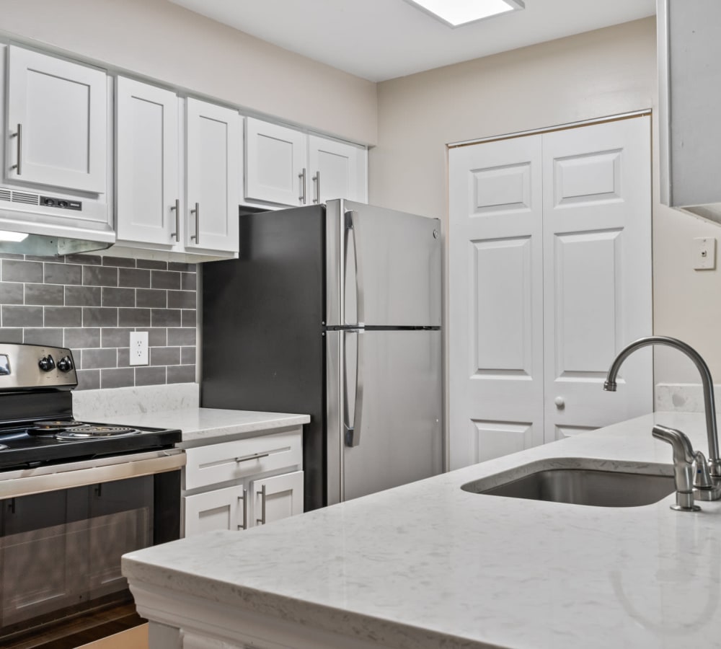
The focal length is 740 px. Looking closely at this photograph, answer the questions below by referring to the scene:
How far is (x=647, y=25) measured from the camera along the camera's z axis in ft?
9.98

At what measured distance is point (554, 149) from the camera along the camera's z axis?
3287 millimetres

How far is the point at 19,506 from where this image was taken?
193cm

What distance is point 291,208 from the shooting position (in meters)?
3.06

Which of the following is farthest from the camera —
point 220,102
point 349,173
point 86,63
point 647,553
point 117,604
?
point 349,173

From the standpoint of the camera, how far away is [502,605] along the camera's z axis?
772 millimetres

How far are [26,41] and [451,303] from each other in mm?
2091

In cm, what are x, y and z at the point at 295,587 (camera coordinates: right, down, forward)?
(-7, 30, 84)

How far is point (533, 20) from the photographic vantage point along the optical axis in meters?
3.05

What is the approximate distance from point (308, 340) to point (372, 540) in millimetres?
1898

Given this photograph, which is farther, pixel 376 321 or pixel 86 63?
pixel 376 321

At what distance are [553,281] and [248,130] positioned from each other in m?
1.47

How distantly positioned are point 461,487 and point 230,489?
1.33 meters

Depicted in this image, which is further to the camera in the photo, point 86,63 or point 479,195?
point 479,195

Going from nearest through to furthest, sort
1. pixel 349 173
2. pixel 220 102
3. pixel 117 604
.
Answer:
pixel 117 604 < pixel 220 102 < pixel 349 173

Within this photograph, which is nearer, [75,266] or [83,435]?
[83,435]

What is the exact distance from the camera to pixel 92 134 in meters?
2.47

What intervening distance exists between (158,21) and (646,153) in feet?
6.56

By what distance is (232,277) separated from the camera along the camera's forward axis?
315 cm

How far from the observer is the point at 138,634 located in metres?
2.17

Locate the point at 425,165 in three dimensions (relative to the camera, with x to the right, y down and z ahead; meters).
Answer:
(0.32, -0.79, 3.69)

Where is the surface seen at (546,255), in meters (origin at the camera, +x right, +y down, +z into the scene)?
(0.83, -0.31, 3.29)

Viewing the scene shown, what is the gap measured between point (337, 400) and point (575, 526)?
1.80 m
